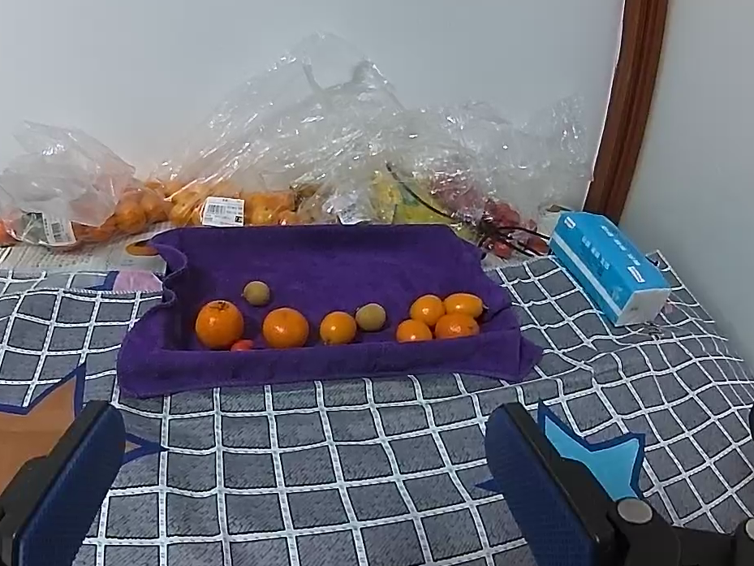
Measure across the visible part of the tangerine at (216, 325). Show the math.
Physical span ≈ 4.4 cm
Endpoints: (198, 339), (239, 309)
Span in pixels = √((239 - 198)² + (339 - 309)²) = 51 px
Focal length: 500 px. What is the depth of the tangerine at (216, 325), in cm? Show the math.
Distance = focal length × physical span / span in pixels = 500 × 4.4 / 51 = 43.1 cm
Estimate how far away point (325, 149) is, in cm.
62.9
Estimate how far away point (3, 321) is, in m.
0.426
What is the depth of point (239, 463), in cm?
34.0
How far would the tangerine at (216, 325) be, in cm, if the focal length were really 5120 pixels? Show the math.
Distance = focal length × physical span / span in pixels = 5120 × 4.4 / 51 = 441.7 cm
